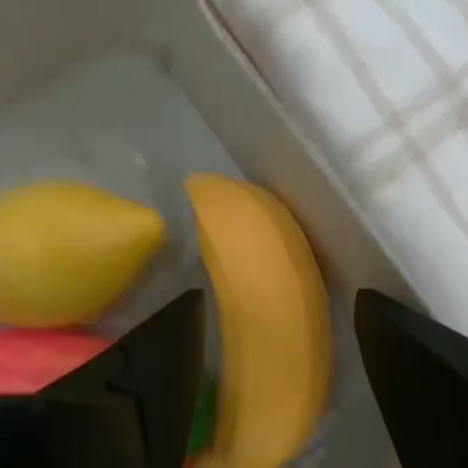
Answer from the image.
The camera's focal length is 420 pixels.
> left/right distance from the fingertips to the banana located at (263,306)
Left: 0.2 in.
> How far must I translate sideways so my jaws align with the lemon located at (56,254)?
Left: 2.3 in.
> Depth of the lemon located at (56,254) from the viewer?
4.3 in.
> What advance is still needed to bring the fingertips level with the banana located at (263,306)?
0.2 in.
